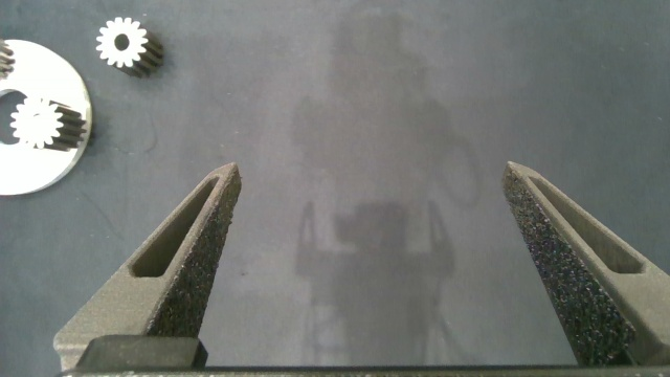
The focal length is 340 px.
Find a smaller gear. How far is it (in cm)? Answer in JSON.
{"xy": [125, 44], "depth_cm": 28.6}
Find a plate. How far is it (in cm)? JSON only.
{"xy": [43, 172], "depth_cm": 29.7}
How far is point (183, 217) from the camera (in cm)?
9.7
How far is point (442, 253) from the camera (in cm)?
28.4
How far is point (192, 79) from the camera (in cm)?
30.2
